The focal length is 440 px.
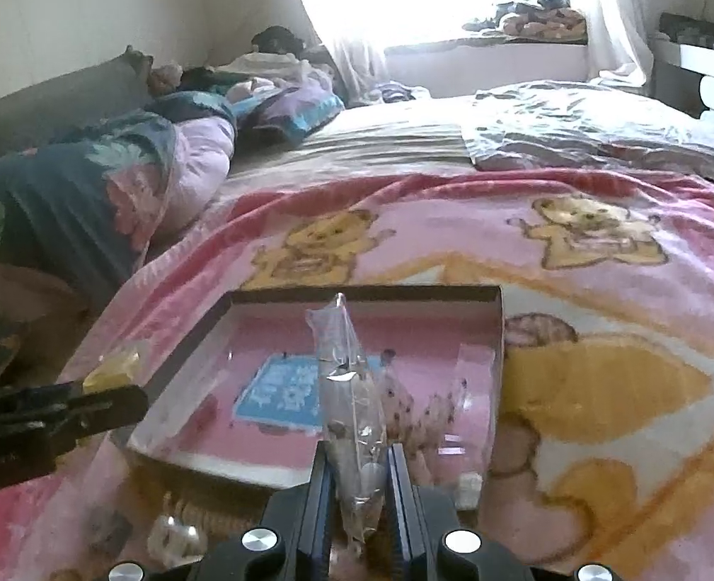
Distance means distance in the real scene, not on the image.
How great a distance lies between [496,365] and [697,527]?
193 mm

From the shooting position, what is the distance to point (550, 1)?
2079 millimetres

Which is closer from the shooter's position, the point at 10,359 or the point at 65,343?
the point at 10,359

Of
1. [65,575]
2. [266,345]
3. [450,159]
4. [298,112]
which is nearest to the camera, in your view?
[65,575]

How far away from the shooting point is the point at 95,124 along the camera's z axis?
81.2cm

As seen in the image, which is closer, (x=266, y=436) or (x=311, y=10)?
(x=266, y=436)

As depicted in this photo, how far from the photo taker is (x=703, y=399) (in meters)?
0.25

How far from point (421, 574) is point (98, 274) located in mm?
624

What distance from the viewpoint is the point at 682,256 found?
0.41 meters

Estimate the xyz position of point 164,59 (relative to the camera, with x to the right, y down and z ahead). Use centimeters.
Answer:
(-101.5, -127.4, 194.0)

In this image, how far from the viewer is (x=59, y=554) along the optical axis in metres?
0.25

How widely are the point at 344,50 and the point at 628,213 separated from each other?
7.734ft

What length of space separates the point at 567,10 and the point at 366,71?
1.37m

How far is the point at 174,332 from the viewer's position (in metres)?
0.51

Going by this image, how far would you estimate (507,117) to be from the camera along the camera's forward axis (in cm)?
110.5

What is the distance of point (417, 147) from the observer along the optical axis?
3.280 feet

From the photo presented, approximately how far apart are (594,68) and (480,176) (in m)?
2.34

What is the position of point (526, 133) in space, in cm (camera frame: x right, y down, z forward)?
(38.2, -36.8, 89.6)

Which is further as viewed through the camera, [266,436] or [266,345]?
[266,345]

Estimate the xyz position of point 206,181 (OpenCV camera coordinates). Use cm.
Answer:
(-32.3, -24.4, 88.8)

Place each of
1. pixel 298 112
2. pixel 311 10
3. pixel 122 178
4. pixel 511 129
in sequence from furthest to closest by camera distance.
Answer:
1. pixel 311 10
2. pixel 298 112
3. pixel 511 129
4. pixel 122 178

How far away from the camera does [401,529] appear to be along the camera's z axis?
77 mm

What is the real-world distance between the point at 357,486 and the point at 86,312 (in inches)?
28.66
